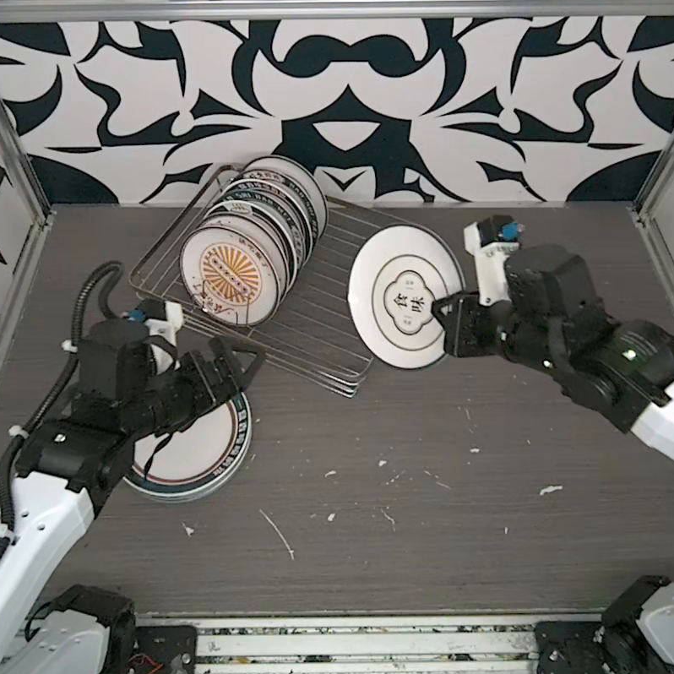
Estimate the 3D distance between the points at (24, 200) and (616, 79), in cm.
108.4
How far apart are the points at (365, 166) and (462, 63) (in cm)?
26.3
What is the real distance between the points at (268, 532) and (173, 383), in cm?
30.2
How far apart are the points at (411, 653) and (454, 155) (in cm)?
80.5
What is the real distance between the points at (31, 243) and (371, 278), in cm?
75.6
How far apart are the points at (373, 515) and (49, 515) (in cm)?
48.3
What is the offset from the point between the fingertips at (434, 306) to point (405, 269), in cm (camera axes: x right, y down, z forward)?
-3.1, -4.3, 2.3
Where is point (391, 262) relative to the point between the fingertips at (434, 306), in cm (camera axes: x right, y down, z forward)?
-4.6, -5.3, 4.2
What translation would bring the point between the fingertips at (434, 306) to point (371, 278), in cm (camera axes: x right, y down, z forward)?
-7.0, -3.2, 6.1
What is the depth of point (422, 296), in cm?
76.7
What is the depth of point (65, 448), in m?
0.555
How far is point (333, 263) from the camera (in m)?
1.117
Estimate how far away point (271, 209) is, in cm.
99.4
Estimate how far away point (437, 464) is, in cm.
91.0
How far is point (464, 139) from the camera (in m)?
1.169
